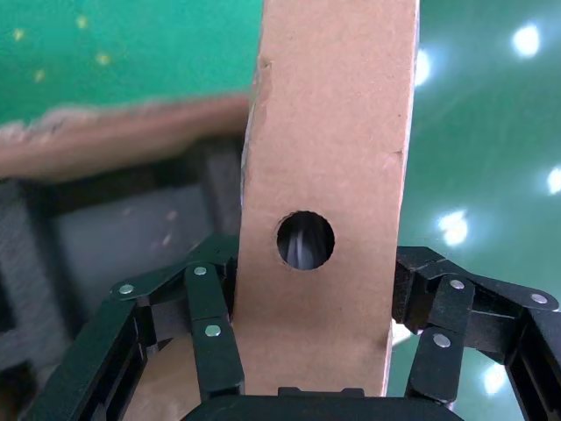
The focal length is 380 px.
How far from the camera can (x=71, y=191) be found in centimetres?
50.8

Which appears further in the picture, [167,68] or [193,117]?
[167,68]

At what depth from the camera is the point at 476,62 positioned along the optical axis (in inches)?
27.22

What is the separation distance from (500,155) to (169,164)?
1.963ft

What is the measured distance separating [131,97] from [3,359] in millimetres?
351

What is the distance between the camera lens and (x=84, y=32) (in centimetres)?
48.7

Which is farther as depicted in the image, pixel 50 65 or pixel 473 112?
pixel 473 112

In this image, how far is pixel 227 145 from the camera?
1.642ft

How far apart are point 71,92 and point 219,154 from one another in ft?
0.67

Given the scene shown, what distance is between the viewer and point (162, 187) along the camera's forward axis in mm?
545

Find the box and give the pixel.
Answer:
(325,132)

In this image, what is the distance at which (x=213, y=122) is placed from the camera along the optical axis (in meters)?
0.43

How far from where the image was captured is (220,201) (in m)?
0.49

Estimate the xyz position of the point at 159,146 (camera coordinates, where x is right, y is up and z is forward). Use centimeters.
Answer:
(-14.6, 7.7, 45.9)

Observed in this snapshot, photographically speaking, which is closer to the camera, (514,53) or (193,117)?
(193,117)

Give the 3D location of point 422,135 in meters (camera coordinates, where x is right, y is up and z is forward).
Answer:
(0.244, 0.129, 0.659)

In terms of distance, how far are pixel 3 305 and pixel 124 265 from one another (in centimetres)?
14.5

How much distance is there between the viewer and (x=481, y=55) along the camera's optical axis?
695 mm
